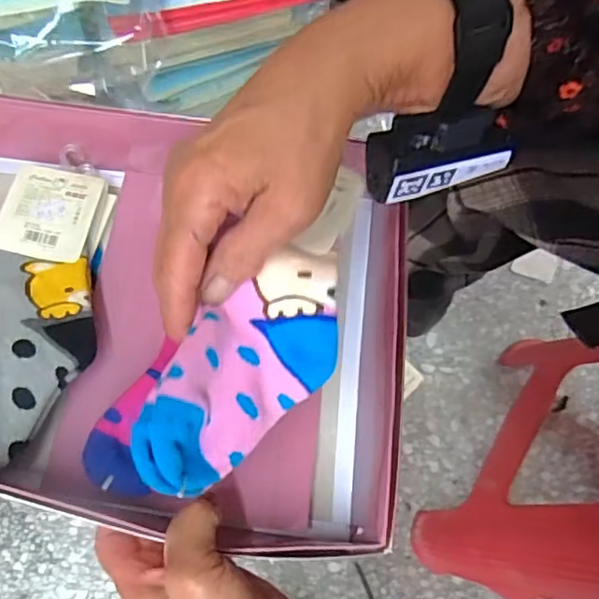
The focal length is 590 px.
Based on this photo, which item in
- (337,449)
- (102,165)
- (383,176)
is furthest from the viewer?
(102,165)

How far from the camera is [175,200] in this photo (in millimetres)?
264

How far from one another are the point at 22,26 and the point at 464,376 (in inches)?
25.77

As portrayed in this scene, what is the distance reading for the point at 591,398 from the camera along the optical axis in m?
0.877

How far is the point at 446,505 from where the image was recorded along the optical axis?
0.785m

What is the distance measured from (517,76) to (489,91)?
0.013 m

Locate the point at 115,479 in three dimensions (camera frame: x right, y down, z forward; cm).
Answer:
(-10.4, 10.2, 31.0)

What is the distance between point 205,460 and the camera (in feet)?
0.854

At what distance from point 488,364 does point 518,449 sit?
7.20 inches

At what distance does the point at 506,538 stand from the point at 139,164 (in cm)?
50.1

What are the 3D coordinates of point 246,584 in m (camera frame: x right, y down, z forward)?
(-0.025, 0.136, 0.265)

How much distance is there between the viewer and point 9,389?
0.312m

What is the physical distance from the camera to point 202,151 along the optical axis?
0.863ft

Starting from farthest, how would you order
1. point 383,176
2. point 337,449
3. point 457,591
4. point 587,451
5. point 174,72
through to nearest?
point 587,451 > point 457,591 > point 174,72 > point 337,449 > point 383,176

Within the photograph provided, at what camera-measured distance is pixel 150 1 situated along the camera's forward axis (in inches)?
20.63

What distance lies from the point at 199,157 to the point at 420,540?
2.117 feet

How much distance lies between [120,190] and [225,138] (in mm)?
203

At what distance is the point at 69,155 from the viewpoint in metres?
0.424

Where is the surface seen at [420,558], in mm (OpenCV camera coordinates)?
(155, 336, 754)

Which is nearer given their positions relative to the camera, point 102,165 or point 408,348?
point 102,165

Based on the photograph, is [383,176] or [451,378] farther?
[451,378]

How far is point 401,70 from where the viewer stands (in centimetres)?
27.9

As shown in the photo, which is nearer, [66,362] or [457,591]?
[66,362]
